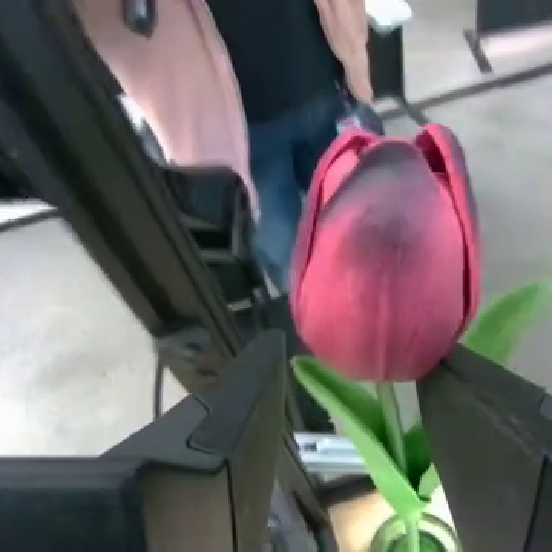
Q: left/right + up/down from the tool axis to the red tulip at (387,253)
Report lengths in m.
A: right 0.001 and up 0.030
